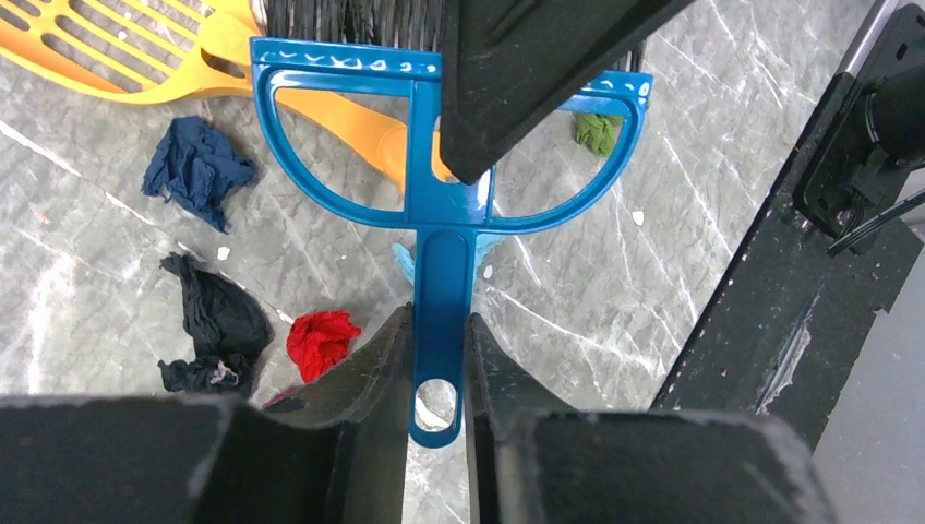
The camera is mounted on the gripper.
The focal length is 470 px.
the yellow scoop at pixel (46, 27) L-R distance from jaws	0.195 metres to the left
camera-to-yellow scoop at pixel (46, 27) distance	0.224 metres
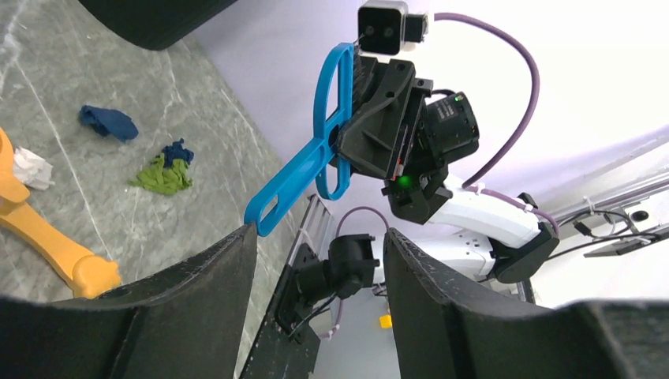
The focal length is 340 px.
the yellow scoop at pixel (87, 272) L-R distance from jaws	0.210 metres to the left
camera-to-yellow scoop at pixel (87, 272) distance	0.294 metres
